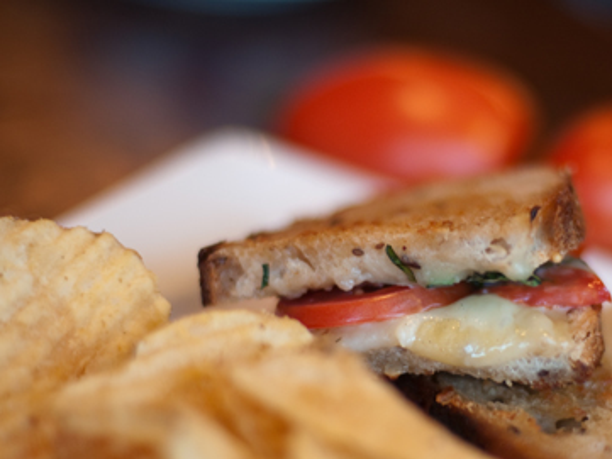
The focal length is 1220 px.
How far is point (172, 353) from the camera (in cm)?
20.5
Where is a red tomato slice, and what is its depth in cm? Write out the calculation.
Pixel: (367, 304)
Edge pixels: (277, 314), (472, 290)
Size in the image = √((472 − 277)² + (314 − 290)²) = 196 px
True size ≈ 4.2 cm
Depth = focal length × true size ÷ size in the image = 1220 × 4.2 ÷ 196 = 26.1 cm
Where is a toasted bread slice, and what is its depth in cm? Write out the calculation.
Pixel: (412, 232)
Edge pixels: (202, 276), (578, 209)
Size in the image = √((578 − 202)² + (276 − 209)²) = 382 px
True size ≈ 8.2 cm
Depth = focal length × true size ÷ size in the image = 1220 × 8.2 ÷ 382 = 26.2 cm
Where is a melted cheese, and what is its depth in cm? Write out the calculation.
Pixel: (465, 332)
Edge pixels: (319, 336), (570, 329)
Size in the image = √((570 − 319)² + (336 − 329)²) = 251 px
True size ≈ 5.3 cm
Depth = focal length × true size ÷ size in the image = 1220 × 5.3 ÷ 251 = 25.8 cm
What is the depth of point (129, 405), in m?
0.190
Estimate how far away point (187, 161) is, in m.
0.373
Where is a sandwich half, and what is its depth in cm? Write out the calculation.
Pixel: (436, 278)
Edge pixels: (199, 265), (606, 292)
Size in the image = √((606 − 199)² + (292 − 265)²) = 408 px
True size ≈ 8.7 cm
Depth = focal length × true size ÷ size in the image = 1220 × 8.7 ÷ 408 = 26.0 cm
